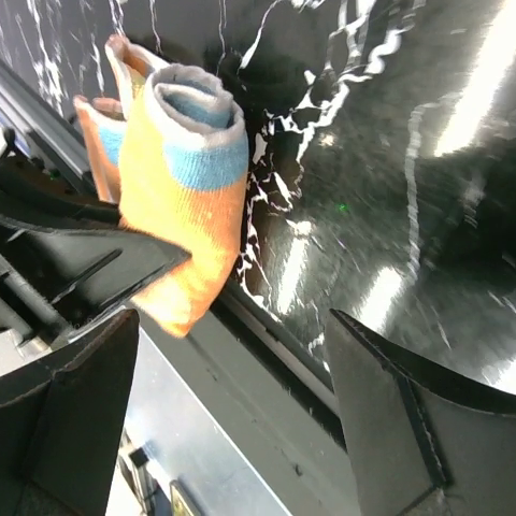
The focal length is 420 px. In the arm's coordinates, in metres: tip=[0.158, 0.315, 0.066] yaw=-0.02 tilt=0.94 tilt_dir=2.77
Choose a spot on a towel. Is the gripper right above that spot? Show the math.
Towel: at (168, 147)
Going straight down, the gripper lands at: (331, 264)
Error right in the picture ≈ -0.049 m
Error up in the picture ≈ 0.046 m
Picture right, in the arm's axes = (cos(yaw), sin(yaw)) = (cos(-0.02), sin(-0.02)) = (1.000, -0.020)
Picture up, in the arm's axes = (-sin(yaw), cos(yaw)) = (0.020, 1.000)
Move = error right * picture right + error up * picture up = -0.049 * (1.000, -0.020) + 0.046 * (0.020, 1.000) = (-0.048, 0.047) m
New position = tip + move = (0.158, 0.315) + (-0.048, 0.047) = (0.110, 0.362) m
Distance to move = sqrt((-0.048)^2 + 0.047^2) = 0.067 m
Lined up (within 0.02 m)? 0.067 >= 0.02, so no
